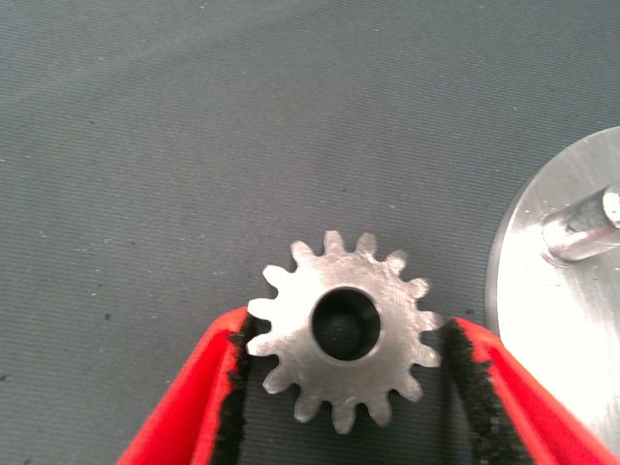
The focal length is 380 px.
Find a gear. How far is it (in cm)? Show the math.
Pixel: (343, 380)
Edge pixels: (267, 392), (404, 282)
Span in pixels = sqrt((404 - 267)^2 + (392 - 282)^2) = 176 px
Physical span ≈ 3.7 cm
Distance from the camera = focal length * physical span / span in pixels = 380 * 3.7 / 176 = 8.0 cm
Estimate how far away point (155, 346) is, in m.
0.10
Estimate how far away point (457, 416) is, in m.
0.10
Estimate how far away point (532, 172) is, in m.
0.12
